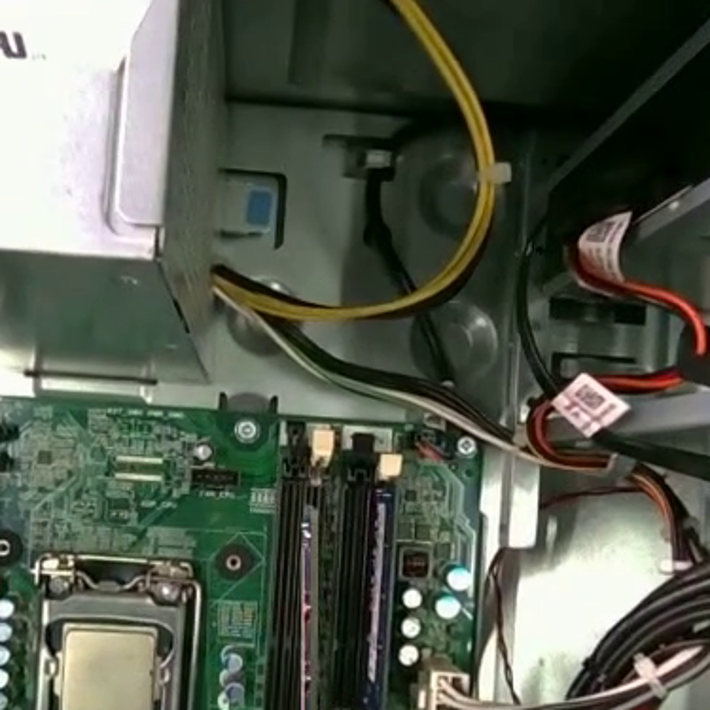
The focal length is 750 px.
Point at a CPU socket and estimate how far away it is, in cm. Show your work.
Location: (122, 629)
Endpoints: (38, 664), (193, 671)
Apparent span = √((193 − 38)² + (671 − 664)²) = 155 px
True span ≈ 4.9 cm
Depth = focal length × true span / apparent span = 750 × 4.9 / 155 = 23.7 cm
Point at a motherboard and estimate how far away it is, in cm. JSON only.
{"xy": [50, 616], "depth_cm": 23.8}
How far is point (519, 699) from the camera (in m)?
0.26
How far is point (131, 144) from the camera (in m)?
0.10
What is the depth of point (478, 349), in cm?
26.0
